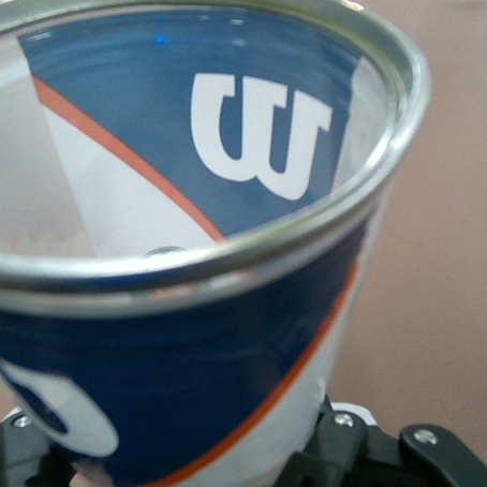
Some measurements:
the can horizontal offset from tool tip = 25 mm left
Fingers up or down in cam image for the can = up
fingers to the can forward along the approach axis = 6 mm
